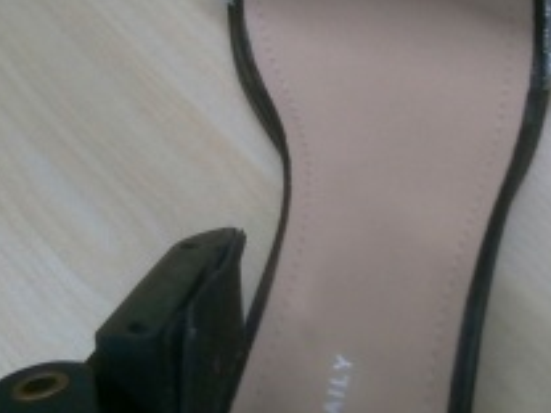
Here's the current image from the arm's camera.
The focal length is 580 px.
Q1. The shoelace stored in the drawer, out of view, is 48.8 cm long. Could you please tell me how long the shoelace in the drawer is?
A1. 48.8 cm

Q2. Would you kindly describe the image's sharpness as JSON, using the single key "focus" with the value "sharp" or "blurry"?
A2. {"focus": "blurry"}

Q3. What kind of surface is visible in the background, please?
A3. A pale, wood-grain surface

Q4. Distance between the surface at [419, 128] and the beige insole at [393, 149] please
Measure in cm.
A4. 0.9 centimetres.

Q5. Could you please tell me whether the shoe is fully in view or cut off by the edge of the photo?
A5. Cut off by the edge

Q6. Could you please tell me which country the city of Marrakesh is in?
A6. Marrakesh is in Morocco.

